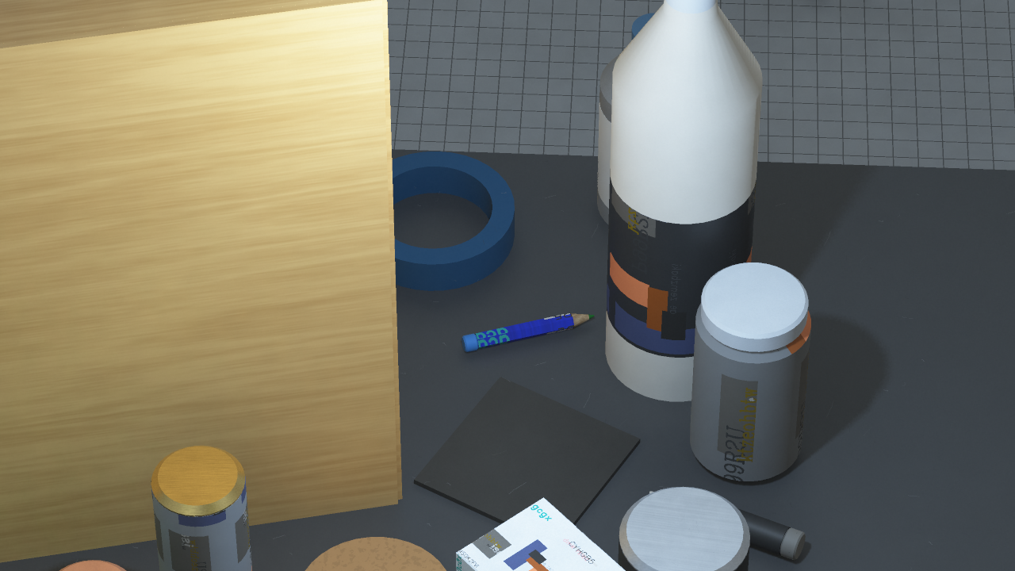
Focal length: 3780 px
Prompt: When you look at this photo, can you tell me which of the two, pixel (x=141, y=149) or the pencil at (x=522, y=331), is positioned farther away from the camera that took it?
Response: the pencil at (x=522, y=331)

Prompt: Find the distance between the jar at (x=750, y=372) and the camera. Roughly is fine.
Response: 2.2m

Prompt: How far away from the viewer does the tile at (x=526, y=456) sit? Roughly is fine.
Response: 2.3m

Prompt: how far between the jar at (x=750, y=372) and pixel (x=310, y=480)
Roughly is fine.
Response: 0.3m

Prompt: Pixel (x=849, y=268) — depth? Roughly is fine.
Response: 2.4m

Prompt: Judging from the image, how far is pixel (x=319, y=116) from the pencil at (x=522, y=331)? Roughly is fine.
Response: 0.4m

